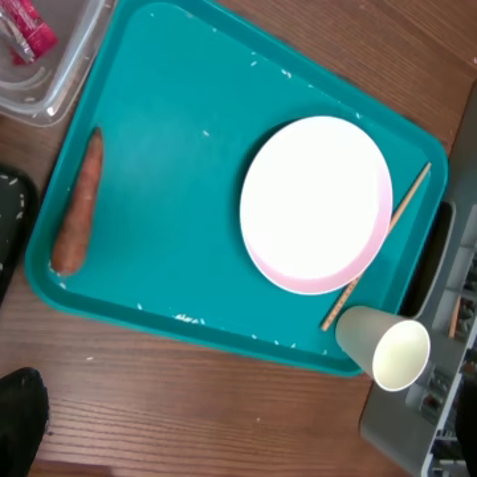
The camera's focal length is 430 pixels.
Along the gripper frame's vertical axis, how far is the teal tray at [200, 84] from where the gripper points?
Go 2.7 centimetres up.
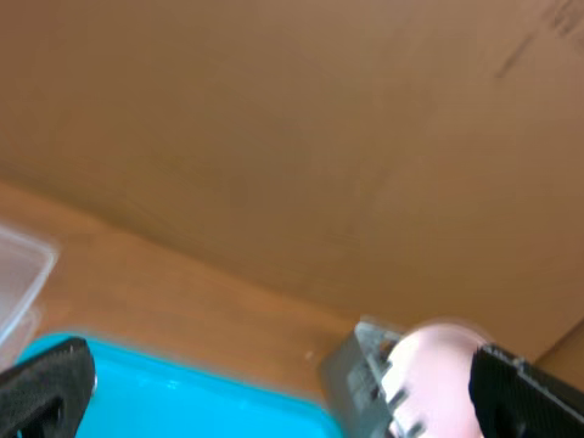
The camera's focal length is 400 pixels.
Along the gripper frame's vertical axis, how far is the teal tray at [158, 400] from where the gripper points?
Go 31.4 centimetres down.
